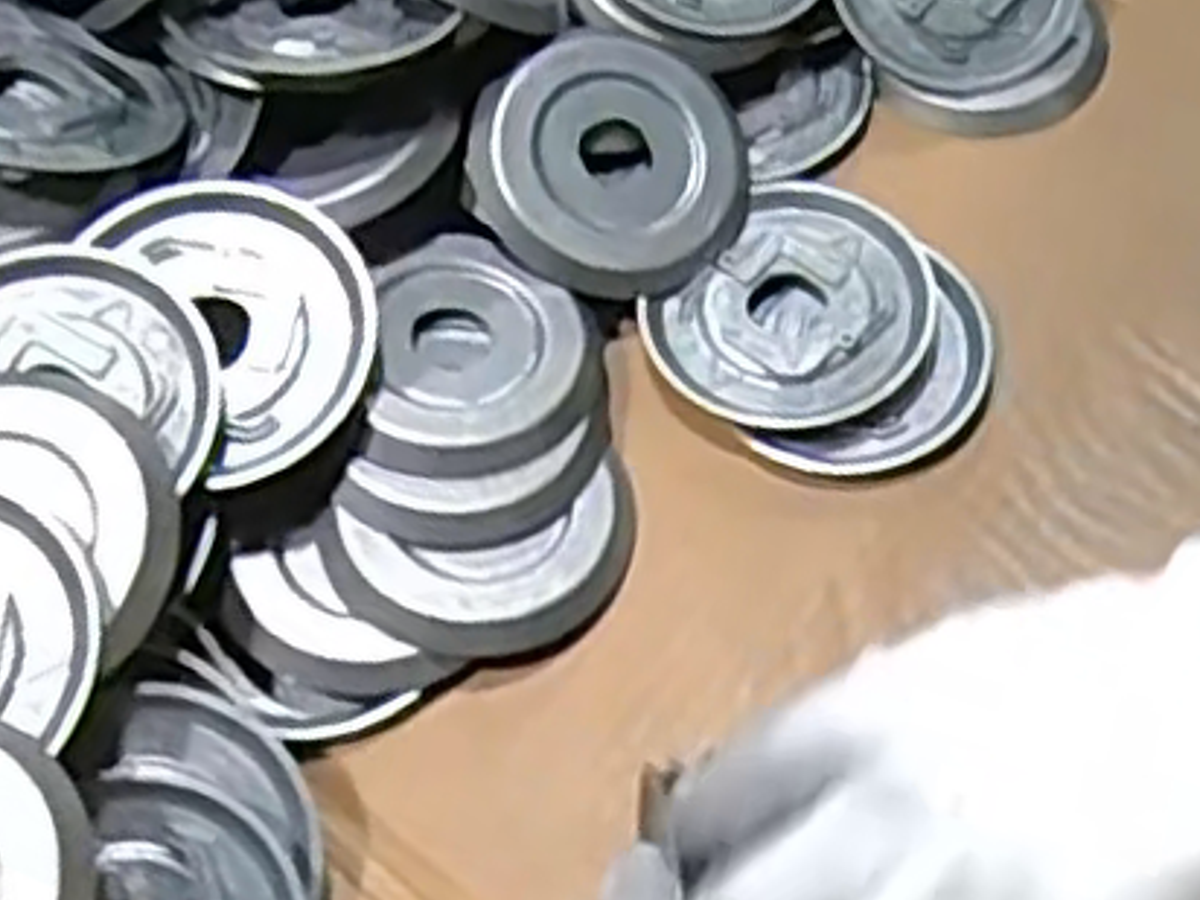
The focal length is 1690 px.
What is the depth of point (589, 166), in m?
0.498
